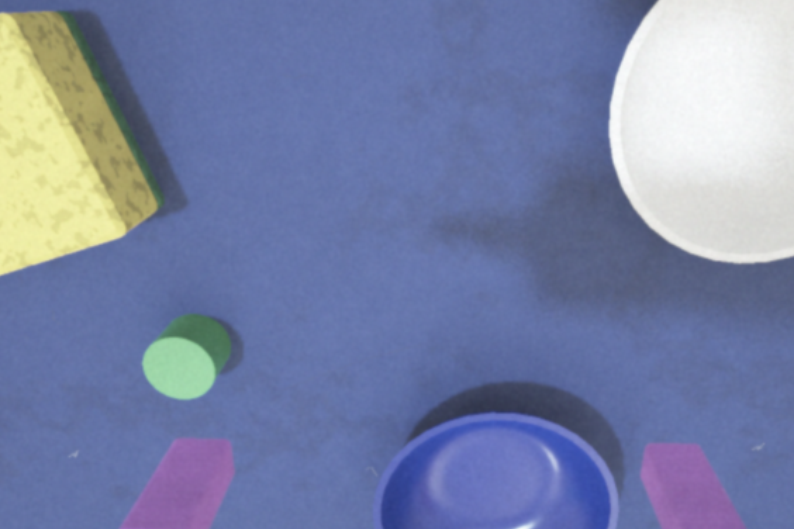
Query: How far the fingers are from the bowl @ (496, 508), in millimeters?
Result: about 193 millimeters
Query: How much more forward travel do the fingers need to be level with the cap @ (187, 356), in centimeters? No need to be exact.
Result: about 12 centimeters
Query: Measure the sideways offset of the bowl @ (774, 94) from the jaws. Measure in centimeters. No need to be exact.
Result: 11 centimeters to the right
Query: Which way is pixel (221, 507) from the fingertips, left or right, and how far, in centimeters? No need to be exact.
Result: 10 centimeters to the left
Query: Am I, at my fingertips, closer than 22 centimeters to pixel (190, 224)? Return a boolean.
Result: true
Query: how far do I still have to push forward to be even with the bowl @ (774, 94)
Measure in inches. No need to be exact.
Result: about 5 inches
